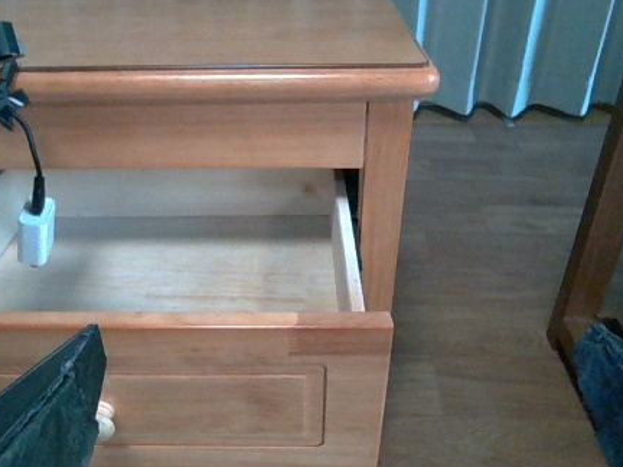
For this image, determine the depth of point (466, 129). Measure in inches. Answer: 58.9
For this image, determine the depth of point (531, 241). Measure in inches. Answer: 43.2
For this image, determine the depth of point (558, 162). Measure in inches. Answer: 53.2
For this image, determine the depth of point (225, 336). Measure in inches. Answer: 13.2
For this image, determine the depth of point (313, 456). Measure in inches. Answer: 15.7
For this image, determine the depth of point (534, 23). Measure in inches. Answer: 55.3
